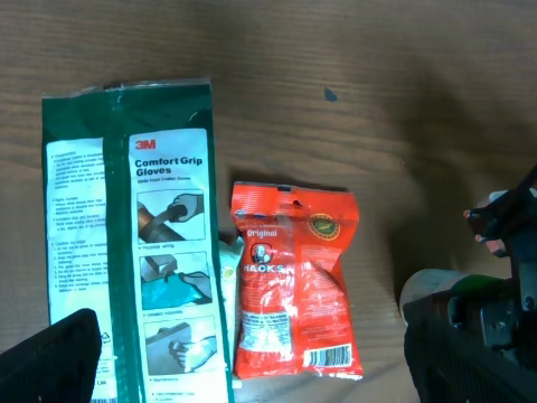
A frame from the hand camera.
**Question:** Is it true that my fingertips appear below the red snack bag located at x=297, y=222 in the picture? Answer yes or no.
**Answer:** yes

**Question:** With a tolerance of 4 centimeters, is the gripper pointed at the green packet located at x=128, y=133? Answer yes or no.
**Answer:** no

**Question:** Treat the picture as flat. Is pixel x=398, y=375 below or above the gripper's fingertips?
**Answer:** below

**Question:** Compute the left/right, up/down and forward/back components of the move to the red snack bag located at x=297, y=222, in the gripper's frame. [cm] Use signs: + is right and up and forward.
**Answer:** (3.8, -7.6, 19.3)

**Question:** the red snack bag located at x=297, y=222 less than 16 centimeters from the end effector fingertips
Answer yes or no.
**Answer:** no

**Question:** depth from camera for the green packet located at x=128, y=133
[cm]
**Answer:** 28.2

